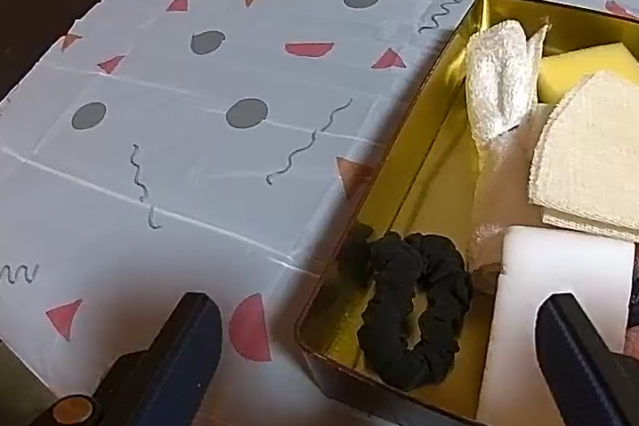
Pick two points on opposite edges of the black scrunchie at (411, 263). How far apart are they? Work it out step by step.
Physical span ≈ 4.5 cm
Edge pixels: (367, 306), (464, 317)
Apparent span = √((464 − 367)² + (317 − 306)²) = 98 px
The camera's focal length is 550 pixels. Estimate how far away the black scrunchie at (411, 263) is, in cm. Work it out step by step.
Distance from the camera = focal length × physical span / apparent span = 550 × 4.5 / 98 = 25.3 cm
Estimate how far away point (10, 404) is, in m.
0.743
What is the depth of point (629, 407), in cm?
7.2
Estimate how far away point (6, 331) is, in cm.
27.9
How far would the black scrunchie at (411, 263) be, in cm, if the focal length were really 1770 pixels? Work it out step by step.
Distance from the camera = focal length × physical span / apparent span = 1770 × 4.5 / 98 = 81.3 cm
